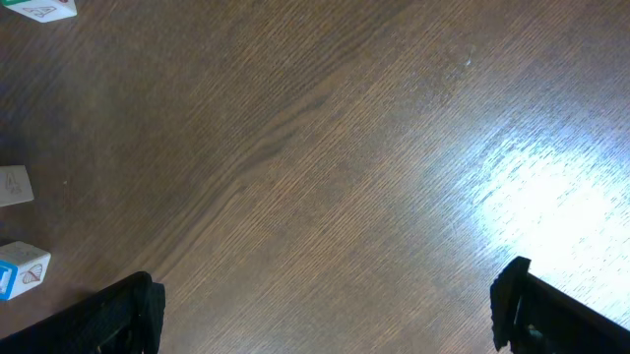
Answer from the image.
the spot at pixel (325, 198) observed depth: 10.5 inches
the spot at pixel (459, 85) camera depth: 10.0 inches
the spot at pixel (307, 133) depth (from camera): 10.2 inches
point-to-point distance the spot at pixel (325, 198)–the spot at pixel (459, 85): 5.5 inches
